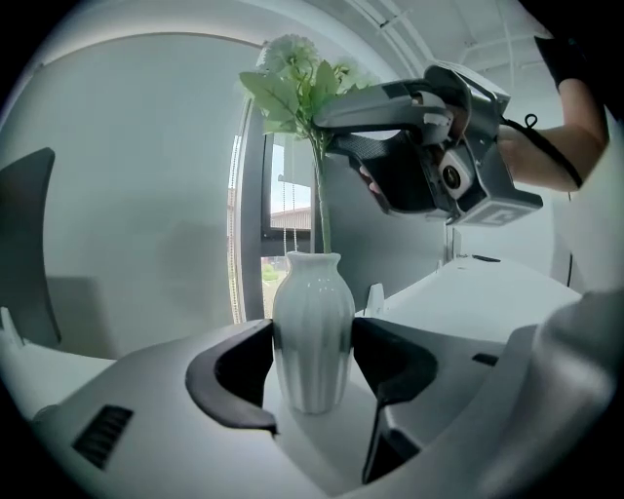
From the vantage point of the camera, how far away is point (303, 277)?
100 mm

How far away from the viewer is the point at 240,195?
1.259ft

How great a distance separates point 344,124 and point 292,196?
0.406 meters

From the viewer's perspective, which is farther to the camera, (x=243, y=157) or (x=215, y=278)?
(x=243, y=157)

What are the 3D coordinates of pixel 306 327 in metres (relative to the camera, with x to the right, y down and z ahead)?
(-0.004, 0.053, 0.092)

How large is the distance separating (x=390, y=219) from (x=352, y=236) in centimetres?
11.9

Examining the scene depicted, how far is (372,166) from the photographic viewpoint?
4.54 inches

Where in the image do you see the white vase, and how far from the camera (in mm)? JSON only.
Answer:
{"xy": [312, 326], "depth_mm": 91}

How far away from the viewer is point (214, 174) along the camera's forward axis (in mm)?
265

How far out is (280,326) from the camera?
0.098 metres

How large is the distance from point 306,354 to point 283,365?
0.088 ft

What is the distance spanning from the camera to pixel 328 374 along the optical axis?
95 mm

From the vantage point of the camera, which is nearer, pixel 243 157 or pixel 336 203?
pixel 336 203

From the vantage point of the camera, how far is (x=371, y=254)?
239 mm

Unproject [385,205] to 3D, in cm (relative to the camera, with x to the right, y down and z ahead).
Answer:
(6.8, -4.1, 12.6)

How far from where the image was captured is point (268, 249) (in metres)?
0.466

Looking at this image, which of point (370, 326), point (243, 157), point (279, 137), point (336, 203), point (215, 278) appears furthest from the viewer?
point (279, 137)

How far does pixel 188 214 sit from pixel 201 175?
8.8 centimetres
